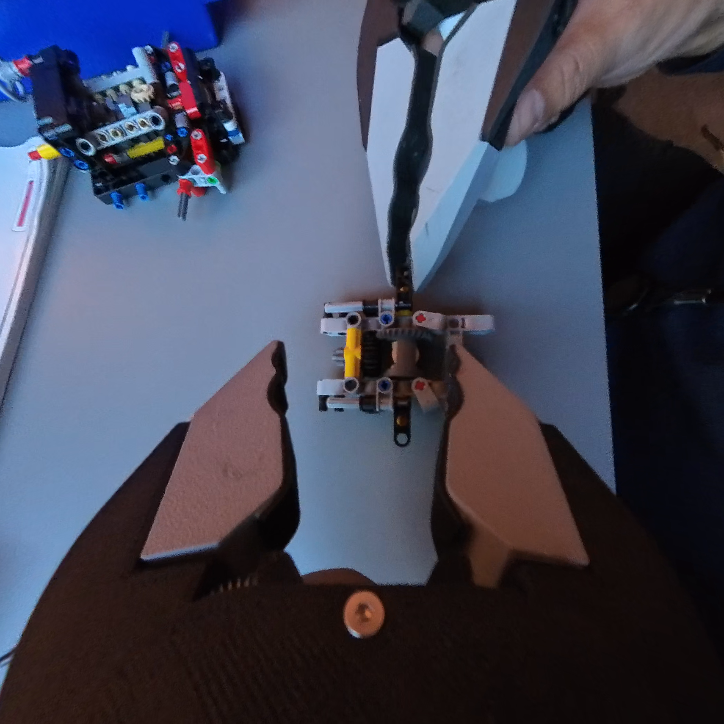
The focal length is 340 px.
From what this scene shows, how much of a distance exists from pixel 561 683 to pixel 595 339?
179mm

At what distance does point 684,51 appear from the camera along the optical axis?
0.18 m

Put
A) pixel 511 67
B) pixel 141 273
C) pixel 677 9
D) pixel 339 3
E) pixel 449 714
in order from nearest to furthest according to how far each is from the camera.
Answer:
pixel 449 714 < pixel 511 67 < pixel 677 9 < pixel 141 273 < pixel 339 3

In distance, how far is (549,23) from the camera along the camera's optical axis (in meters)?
0.11

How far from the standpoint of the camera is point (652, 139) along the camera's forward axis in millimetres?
314

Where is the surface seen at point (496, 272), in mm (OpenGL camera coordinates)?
(76, 50, -193)

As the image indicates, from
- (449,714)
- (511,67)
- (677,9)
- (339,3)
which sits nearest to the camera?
(449,714)

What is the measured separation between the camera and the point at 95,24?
0.710 feet

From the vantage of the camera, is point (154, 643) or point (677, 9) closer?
point (154, 643)

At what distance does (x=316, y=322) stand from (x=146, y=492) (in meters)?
0.13

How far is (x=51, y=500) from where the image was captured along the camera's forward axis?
0.18m

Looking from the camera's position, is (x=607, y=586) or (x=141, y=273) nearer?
(x=607, y=586)

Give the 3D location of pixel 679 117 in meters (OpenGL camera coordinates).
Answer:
(0.910, 0.694, -0.994)

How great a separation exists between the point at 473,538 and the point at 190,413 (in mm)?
167

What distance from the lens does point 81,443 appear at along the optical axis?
18.6 cm

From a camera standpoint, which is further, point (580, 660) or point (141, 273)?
point (141, 273)

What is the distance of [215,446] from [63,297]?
7.76 inches

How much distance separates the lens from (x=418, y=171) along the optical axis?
0.17 m

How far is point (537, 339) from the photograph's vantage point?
0.18 meters

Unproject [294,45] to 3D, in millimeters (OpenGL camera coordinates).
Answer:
(-45, 211, -241)

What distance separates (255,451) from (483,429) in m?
0.06

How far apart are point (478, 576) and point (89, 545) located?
74 mm

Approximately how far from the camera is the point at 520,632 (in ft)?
0.15
